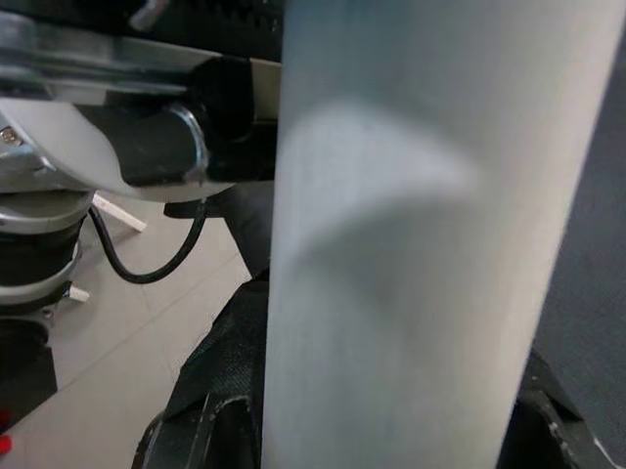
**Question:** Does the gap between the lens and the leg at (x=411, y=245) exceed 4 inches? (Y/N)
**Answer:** N.

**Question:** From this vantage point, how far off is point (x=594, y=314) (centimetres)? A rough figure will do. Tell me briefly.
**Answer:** The distance between the lens and point (x=594, y=314) is 21 centimetres.

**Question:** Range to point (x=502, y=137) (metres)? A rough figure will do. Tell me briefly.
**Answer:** From where the picture was taken, point (x=502, y=137) is about 0.05 metres away.

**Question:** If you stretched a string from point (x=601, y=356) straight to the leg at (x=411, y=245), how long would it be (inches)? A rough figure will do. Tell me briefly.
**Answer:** The leg at (x=411, y=245) lies at a distance from point (x=601, y=356) of about 8 inches.

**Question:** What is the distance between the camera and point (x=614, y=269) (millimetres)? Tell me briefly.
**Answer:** The z-distance from the camera to point (x=614, y=269) is 214 millimetres.

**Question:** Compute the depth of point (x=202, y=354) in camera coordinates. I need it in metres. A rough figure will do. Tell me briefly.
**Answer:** The camera sees point (x=202, y=354) at a depth of 0.07 metres.

